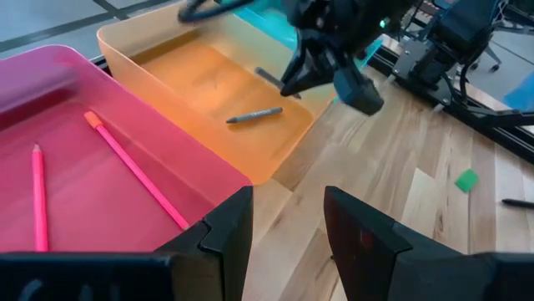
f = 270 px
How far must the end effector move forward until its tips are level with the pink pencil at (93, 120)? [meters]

That'd be 0.191 meters.

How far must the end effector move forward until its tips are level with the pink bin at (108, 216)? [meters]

That'd be 0.118 meters.

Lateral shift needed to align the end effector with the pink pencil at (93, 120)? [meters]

It's 0.203 meters left.

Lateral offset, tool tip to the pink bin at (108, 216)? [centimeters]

About 16.0 centimeters left.

